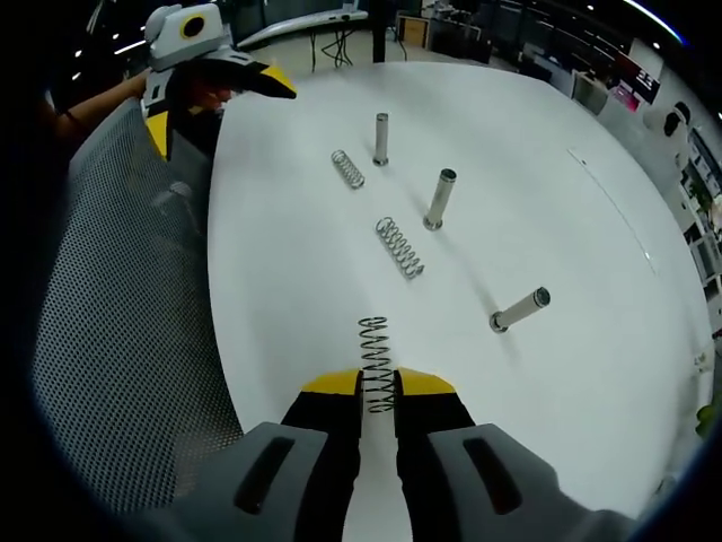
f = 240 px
Can you measure point column 351, row 225 to point column 313, row 204 (cm)? 4.5 cm
what is distance of point column 401, row 112 to the camera
I need it in cm. 30.2 cm
how far between point column 401, row 112 and point column 266, row 322
I need it in cm. 33.1 cm
